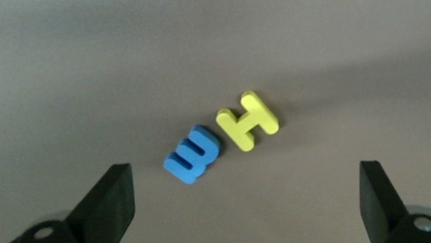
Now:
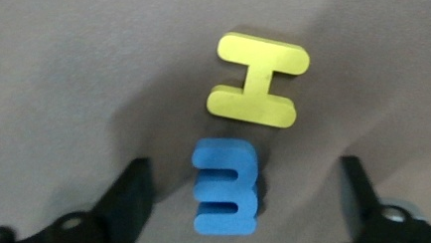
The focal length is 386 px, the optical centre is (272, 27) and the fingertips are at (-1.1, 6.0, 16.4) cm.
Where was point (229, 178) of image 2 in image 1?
[198, 153]
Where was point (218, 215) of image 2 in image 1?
[180, 166]
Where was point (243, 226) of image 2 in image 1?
[187, 178]
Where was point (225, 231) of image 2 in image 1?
[177, 175]
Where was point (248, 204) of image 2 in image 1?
[198, 171]
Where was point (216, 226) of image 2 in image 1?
[174, 170]
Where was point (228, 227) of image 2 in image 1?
[180, 174]
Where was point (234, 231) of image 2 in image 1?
[181, 178]
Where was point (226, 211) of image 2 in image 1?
[185, 166]
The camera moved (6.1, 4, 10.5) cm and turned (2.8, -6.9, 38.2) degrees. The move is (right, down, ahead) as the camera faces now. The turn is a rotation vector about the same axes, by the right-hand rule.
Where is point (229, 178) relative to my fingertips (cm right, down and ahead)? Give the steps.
Match in image 1: (198, 153)
Lens distortion: small
Without the rotation = (198, 153) rotated by (-2.8, 6.9, -38.2) degrees = (342, 177)
Disparity in x = 342 - 229 = 113 px
Pixels from centre = 342 - 272 = 70 px
Depth = (focal length · move right - pixels from centre · move ahead) / disparity = (386 · 6.1 - 70 · 10.5) / 113 = (2354.6 - 735) / 113 = 1619.6 / 113 = 14.3 cm
Right of the camera = (x - centre x) · depth / focal length = (229 - 272) · 14.3 / 386 = -1.6 cm
Down from the camera = (y - centre y) · depth / focal length = (178 - 27) · 14.3 / 386 = 5.6 cm
From the fingertips = (right, down, depth) - fingertips = (-1.6, 5.6, 14.3) - (-1.1, 6.0, 16.4) = (-0.5, -0.4, -2.1) cm
Would closing now pinch that exact spot? yes
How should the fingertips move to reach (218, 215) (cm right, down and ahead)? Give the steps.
Match in image 1: (180, 166)
Lens distortion: small
Without the rotation = (180, 166) rotated by (-2.8, 6.9, -38.2) degrees = (336, 198)
Disparity in x = 336 - 218 = 118 px
Pixels from centre = 336 - 272 = 64 px
Depth = (focal length · move right - pixels from centre · move ahead) / disparity = (386 · 6.1 - 64 · 10.5) / 118 = (2354.6 - 672) / 118 = 1682.6 / 118 = 14.3 cm
Right of the camera = (x - centre x) · depth / focal length = (218 - 272) · 14.3 / 386 = -2.0 cm
Down from the camera = (y - centre y) · depth / focal length = (215 - 27) · 14.3 / 386 = 7.0 cm
From the fingertips = (right, down, depth) - fingertips = (-2.0, 7.0, 14.3) - (-1.1, 6.0, 16.4) = (-0.9, 1.0, -2.1) cm
Would closing now pinch that exact spot? yes
